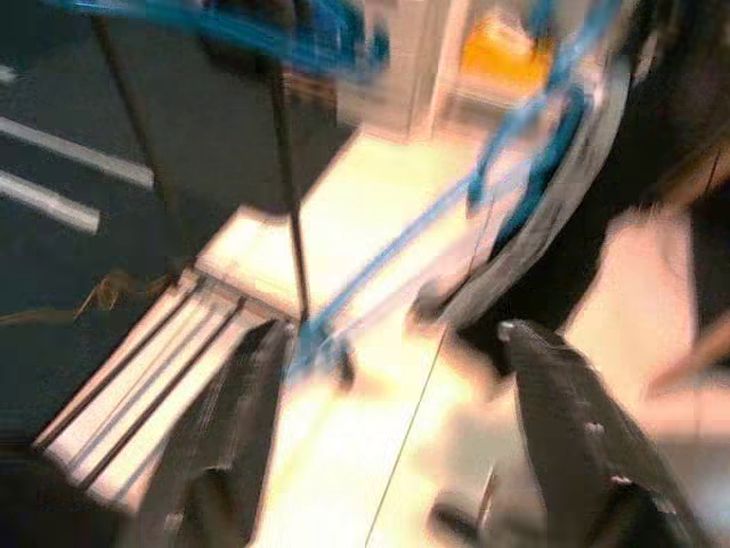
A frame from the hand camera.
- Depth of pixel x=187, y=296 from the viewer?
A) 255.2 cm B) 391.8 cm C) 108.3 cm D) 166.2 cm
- C) 108.3 cm
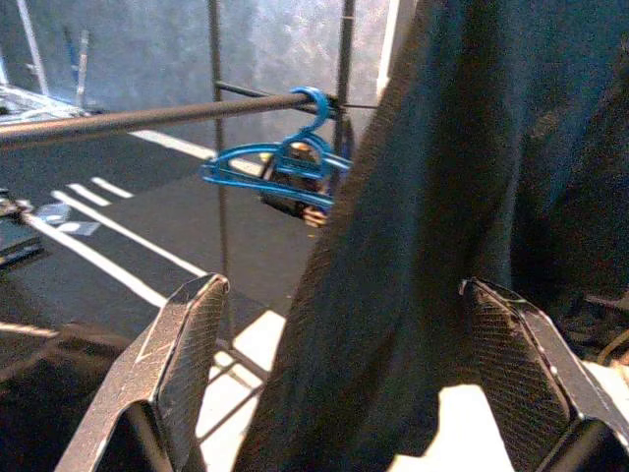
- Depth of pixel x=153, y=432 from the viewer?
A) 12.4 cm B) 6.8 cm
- B) 6.8 cm
